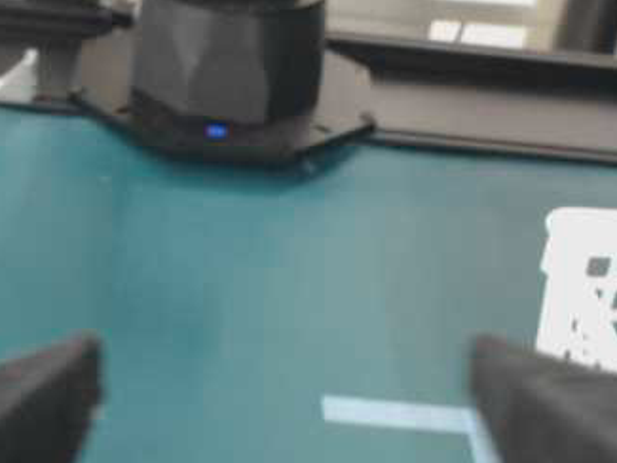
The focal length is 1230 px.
Q: Which is farther from the spot the photo was taken from, point [560, 202] or point [602, 107]? Answer in JSON.
A: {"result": "point [602, 107]"}
Q: Which is farther from the spot the photo was taken from, point [236, 186] or point [177, 382]? Answer in JSON.
A: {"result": "point [236, 186]"}
Q: Which is farther from the spot the photo was taken from, point [460, 107] or point [105, 109]? Answer in JSON.
A: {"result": "point [460, 107]"}
